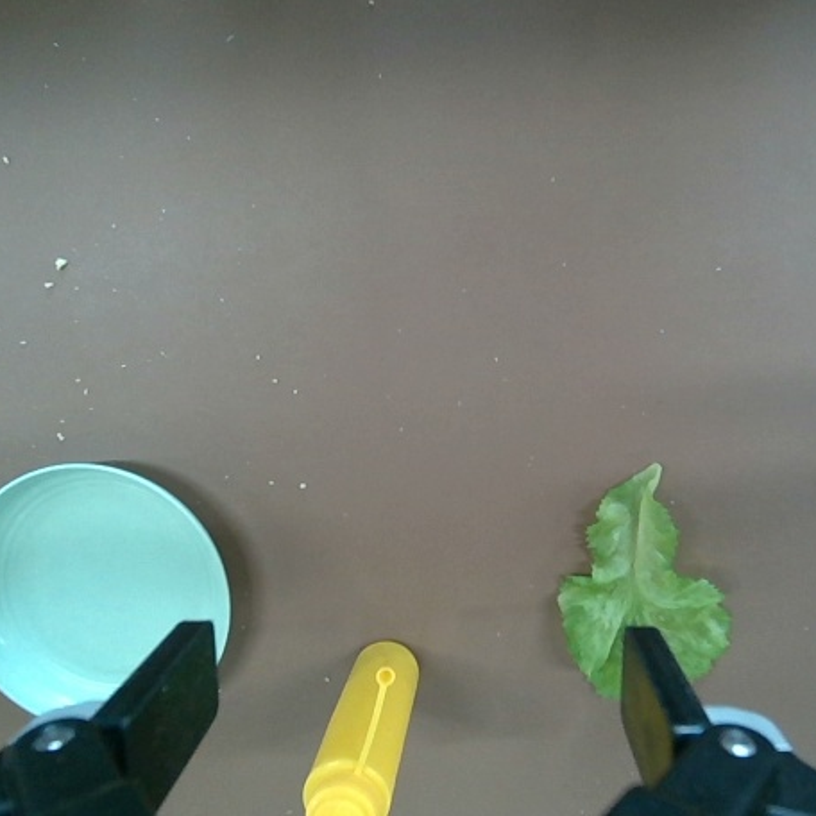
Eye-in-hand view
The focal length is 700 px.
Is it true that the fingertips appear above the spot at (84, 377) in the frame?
no
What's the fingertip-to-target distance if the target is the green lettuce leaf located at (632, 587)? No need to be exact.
roughly 35 centimeters
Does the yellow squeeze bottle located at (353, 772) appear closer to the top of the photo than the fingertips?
no
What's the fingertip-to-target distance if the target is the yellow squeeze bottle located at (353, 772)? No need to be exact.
roughly 25 centimeters
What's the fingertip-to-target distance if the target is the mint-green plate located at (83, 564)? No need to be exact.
roughly 44 centimeters
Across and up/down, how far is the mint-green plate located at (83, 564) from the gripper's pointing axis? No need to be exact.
left: 27 centimeters / down: 11 centimeters
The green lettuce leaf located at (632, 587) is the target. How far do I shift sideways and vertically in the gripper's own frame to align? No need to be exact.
right: 12 centimeters / down: 11 centimeters
